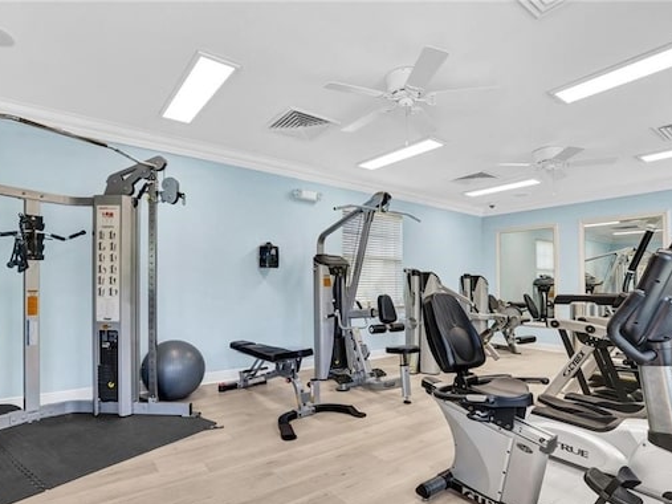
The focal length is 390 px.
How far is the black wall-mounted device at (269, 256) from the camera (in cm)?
468.0
